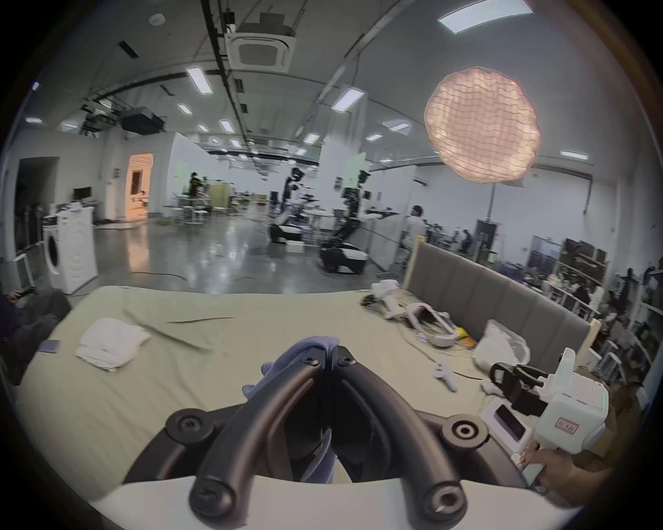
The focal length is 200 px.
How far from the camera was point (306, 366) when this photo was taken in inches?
3.27

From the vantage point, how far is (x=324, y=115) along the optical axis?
513.9 centimetres

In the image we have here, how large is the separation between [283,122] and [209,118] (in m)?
2.67

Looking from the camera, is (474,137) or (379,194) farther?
(379,194)

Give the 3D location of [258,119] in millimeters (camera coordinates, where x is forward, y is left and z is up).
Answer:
(5426, 2613, 5237)

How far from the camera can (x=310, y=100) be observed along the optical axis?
15.085 feet

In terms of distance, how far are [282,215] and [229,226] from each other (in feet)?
6.13

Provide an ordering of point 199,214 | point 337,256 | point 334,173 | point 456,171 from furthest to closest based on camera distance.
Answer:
point 334,173
point 199,214
point 337,256
point 456,171

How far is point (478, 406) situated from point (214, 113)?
26.026ft

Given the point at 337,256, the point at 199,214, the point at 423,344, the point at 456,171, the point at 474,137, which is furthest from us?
the point at 199,214

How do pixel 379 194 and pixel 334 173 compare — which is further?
pixel 334 173

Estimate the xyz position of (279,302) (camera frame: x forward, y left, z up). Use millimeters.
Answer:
(891, 248, -173)

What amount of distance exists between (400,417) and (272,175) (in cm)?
717.9

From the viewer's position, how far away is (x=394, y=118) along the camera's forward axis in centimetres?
528.8

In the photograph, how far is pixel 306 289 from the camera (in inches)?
83.45

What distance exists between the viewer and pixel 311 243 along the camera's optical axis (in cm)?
411.4

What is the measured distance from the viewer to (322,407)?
3.37 inches

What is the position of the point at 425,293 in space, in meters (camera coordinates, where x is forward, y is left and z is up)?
(1.103, -0.574, -0.170)

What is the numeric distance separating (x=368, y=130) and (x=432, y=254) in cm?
649.4

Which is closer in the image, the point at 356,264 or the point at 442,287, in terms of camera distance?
the point at 442,287

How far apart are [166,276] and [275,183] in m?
5.37

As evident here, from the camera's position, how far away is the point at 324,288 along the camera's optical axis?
2213mm

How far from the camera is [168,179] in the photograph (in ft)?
13.75
